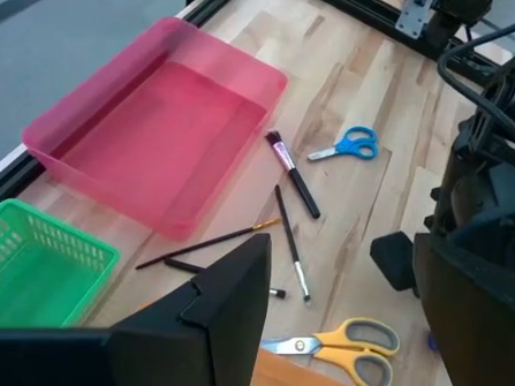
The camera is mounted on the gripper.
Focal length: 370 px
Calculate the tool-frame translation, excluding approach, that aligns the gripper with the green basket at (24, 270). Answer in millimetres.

282mm left, then 142mm down

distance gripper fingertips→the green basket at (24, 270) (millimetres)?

375mm

